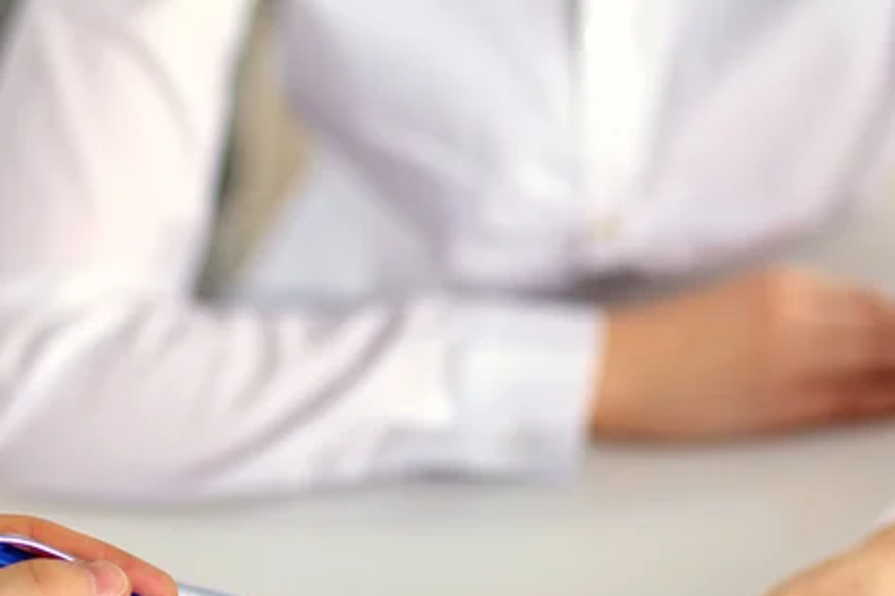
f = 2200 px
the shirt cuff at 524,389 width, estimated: 7.0 centimetres.
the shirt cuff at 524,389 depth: 89.2 centimetres.
